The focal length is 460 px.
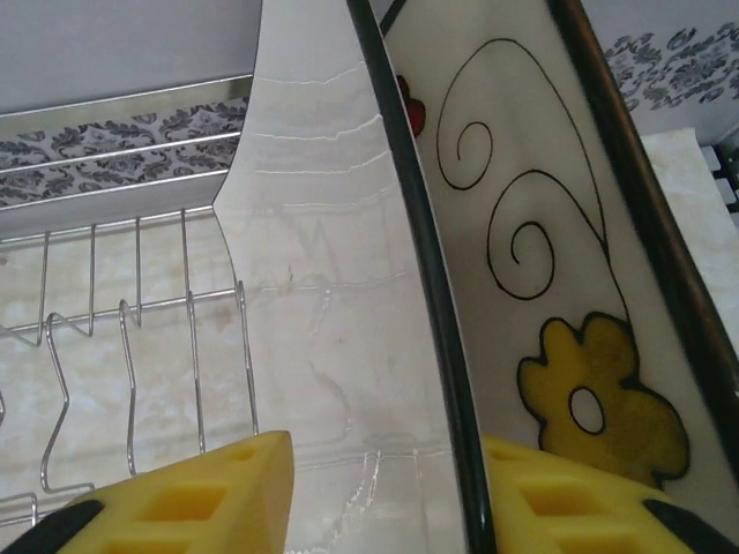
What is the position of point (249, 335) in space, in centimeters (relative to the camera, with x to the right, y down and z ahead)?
(-7.9, 3.5, 30.0)

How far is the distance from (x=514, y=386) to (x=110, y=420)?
0.263m

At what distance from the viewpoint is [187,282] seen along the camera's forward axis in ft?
1.017

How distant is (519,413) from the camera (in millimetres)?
132

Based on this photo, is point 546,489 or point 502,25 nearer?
point 546,489

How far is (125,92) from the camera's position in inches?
8.74

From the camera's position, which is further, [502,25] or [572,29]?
[502,25]

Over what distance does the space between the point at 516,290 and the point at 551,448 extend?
0.044 m

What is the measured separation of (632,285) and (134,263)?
311 mm

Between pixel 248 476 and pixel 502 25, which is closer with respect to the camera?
pixel 248 476

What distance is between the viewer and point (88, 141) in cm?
24.8

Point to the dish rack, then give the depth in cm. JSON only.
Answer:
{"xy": [117, 335], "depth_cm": 30.1}

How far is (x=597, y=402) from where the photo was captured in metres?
0.106

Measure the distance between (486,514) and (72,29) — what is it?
9.12 inches

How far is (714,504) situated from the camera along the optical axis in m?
0.082

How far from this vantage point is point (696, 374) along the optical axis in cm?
8.2

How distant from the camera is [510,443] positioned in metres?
0.083

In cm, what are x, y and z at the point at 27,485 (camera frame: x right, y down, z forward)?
(-20.9, 12.4, 27.4)

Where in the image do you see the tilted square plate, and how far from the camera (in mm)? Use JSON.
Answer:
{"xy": [543, 290], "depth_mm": 121}
